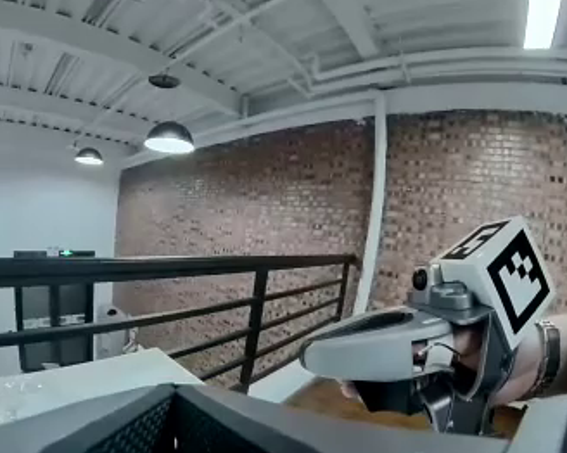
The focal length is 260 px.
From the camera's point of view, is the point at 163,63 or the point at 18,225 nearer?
the point at 163,63

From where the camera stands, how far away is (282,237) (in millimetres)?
3377

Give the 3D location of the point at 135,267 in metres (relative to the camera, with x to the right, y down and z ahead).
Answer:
(-0.478, 0.131, 0.760)

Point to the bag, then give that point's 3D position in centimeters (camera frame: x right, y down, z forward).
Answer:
(7,403), at (-45.5, 32.0, 22.1)

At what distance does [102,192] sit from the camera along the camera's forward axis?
5.483 meters

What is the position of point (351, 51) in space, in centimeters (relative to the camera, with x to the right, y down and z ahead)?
(83.4, -183.3, 271.2)

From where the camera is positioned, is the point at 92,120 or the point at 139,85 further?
the point at 92,120

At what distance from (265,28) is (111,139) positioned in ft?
16.644

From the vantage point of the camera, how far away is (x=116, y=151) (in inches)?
220.93

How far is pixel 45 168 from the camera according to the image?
13.476 feet

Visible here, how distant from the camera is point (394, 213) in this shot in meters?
2.751

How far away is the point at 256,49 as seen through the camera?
2.336 m

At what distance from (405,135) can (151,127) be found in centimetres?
431.1

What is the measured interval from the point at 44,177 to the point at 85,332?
5858 millimetres

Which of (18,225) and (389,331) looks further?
(18,225)

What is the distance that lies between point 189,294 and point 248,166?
92.13 inches

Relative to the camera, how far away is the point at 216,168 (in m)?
4.078

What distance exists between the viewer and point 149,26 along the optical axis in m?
2.125
